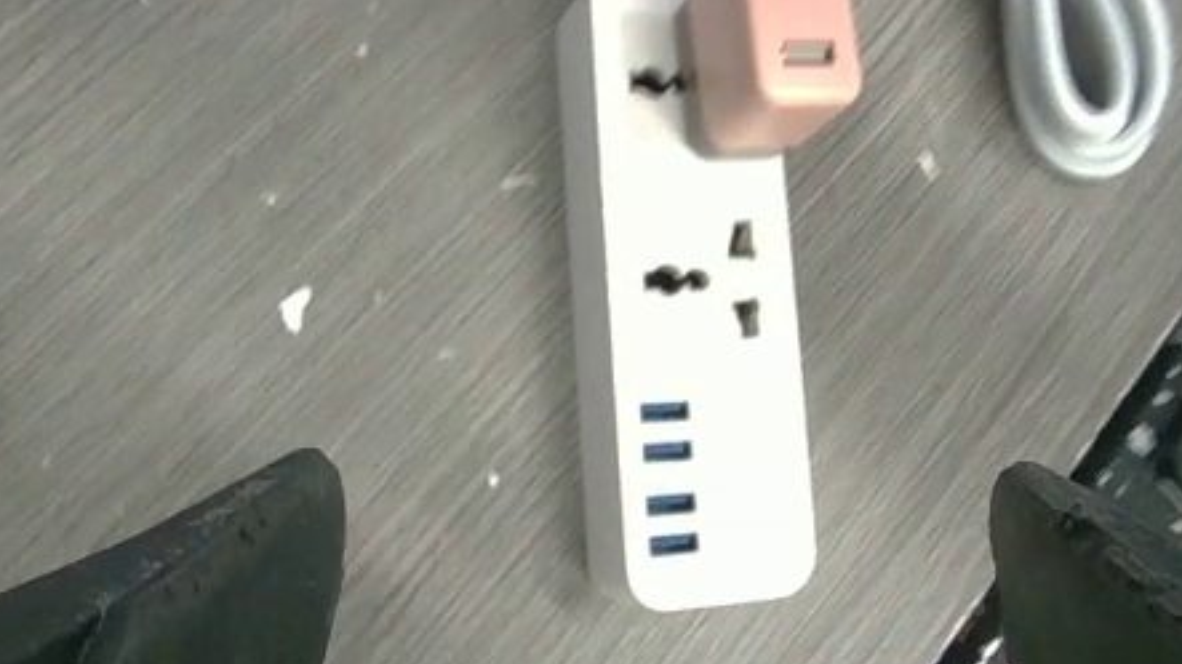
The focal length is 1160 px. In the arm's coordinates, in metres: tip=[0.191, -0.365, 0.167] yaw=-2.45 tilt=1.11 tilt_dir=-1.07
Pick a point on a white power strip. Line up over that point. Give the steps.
White power strip: at (679, 222)
Where the gripper would land: (454, 530)
Gap right in the image ~ 0.045 m
Gap up in the image ~ 0.073 m
Image right, in the arm's axes = (cos(yaw), sin(yaw)) = (cos(-2.45), sin(-2.45)) = (-0.770, -0.638)
Image up, in the arm's axes = (-sin(yaw), cos(yaw)) = (0.638, -0.770)
Move = gap right * image right + gap up * image up = 0.045 * (-0.770, -0.638) + 0.073 * (0.638, -0.770) = (0.012, -0.085) m
Goal = tip + move = (0.191, -0.365) + (0.012, -0.085) = (0.203, -0.450) m
Length of the move = sqrt(0.012**2 + (-0.085)**2) = 0.086 m
Lined up already (within 0.02 m)? 0.086 >= 0.02, so no
